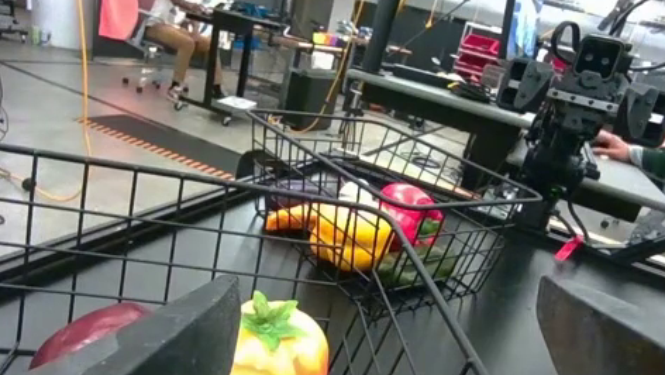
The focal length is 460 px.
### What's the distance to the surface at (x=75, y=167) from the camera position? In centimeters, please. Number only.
288.9

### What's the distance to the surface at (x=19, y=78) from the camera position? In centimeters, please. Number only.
442.5

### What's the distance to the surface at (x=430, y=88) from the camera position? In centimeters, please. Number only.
115.9

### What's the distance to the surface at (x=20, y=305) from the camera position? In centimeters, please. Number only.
31.3

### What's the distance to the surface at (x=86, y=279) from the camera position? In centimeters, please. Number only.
37.4

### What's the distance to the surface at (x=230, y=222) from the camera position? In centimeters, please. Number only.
52.9

